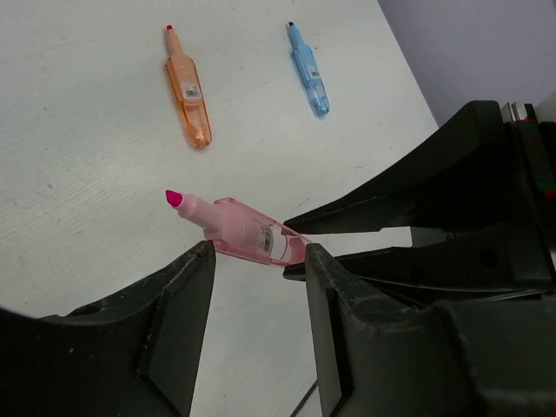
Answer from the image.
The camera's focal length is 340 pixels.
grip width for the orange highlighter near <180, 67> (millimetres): 25
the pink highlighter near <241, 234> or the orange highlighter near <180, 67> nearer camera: pink highlighter
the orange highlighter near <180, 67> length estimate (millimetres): 118
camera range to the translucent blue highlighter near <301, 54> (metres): 0.401
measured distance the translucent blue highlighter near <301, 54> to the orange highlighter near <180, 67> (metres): 0.161
